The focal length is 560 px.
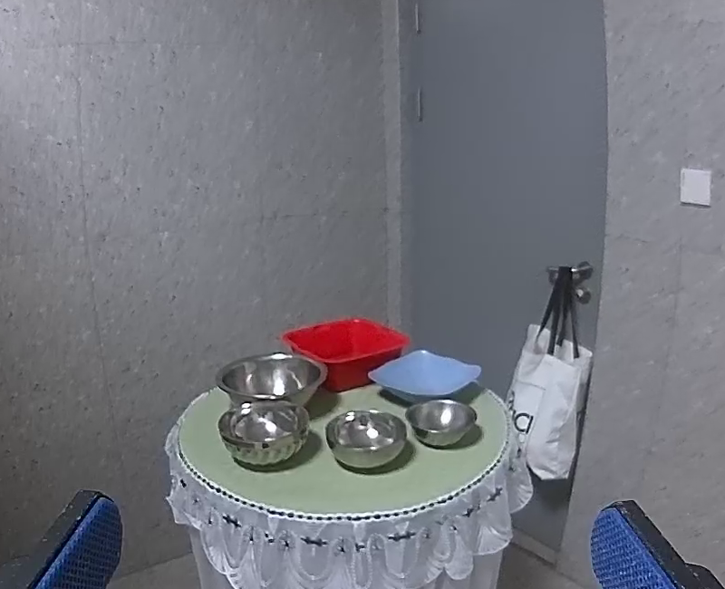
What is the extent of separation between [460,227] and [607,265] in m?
0.619

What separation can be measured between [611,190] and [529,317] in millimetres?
518

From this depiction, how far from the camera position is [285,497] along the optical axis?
3.068ft

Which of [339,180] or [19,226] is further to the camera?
[339,180]

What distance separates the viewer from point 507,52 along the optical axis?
1598mm

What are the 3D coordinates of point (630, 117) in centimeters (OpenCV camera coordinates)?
(68.8, -46.5, 127.8)

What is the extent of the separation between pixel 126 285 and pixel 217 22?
95.5cm

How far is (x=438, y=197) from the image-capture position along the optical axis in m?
2.013

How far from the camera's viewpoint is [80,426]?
169.9cm

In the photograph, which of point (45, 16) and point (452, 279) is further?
point (452, 279)

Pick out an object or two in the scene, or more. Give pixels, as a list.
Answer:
- tabletop (352, 493)

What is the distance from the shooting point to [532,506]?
71.26 inches

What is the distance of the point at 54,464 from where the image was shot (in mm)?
1658

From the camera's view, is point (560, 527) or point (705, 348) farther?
point (560, 527)

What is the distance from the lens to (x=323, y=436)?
1.147 m

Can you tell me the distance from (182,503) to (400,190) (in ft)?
5.068

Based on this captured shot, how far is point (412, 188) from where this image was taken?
2126 millimetres

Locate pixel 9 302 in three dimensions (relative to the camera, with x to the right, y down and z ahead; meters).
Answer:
(-1.101, 0.009, 1.501)
